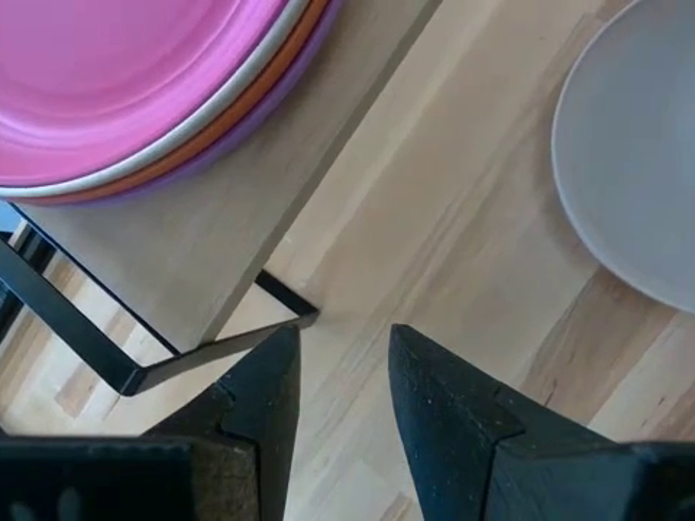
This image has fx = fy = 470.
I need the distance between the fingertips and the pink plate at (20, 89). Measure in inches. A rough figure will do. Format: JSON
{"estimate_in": 5}
